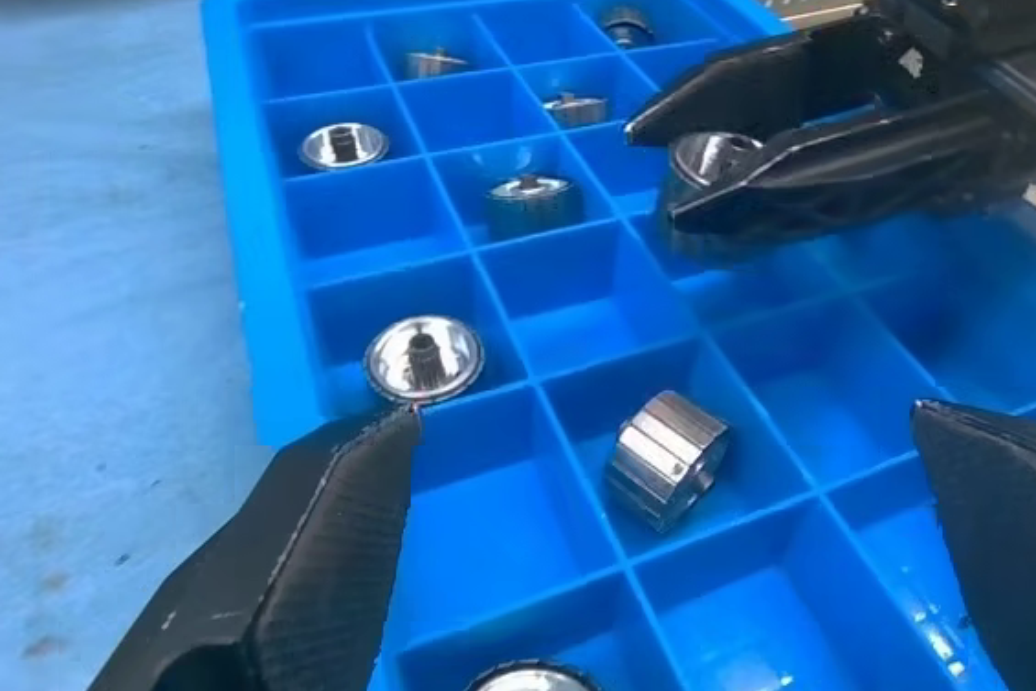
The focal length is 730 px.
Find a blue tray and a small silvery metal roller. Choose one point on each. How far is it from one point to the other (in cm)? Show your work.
Blue tray: pixel (780, 646), depth ≈ 18.9 cm
Small silvery metal roller: pixel (670, 448), depth ≈ 19.6 cm
Gap across the image ≈ 5.8 cm
Depth gap = 19.6 - 18.9 = 0.7 cm
Total distance = √(gap across the image² + depth gap²) = √(5.8² + 0.7²) = 5.8 cm
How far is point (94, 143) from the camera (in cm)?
33.5
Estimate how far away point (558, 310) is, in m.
0.258
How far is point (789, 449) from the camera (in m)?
0.194
